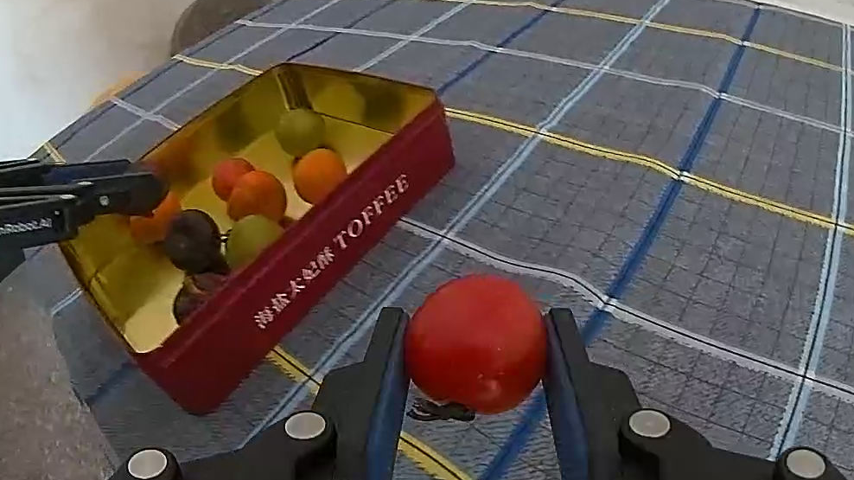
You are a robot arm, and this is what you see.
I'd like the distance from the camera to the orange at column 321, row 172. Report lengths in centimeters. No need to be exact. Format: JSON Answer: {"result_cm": 32}
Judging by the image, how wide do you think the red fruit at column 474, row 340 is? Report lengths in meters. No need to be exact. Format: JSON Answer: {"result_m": 0.03}
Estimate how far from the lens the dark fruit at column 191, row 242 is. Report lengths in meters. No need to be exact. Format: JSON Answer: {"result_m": 0.29}
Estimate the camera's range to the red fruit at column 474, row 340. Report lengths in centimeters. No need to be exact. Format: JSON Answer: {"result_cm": 10}
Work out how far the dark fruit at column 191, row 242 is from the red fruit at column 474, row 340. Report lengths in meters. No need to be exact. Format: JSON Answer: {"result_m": 0.26}
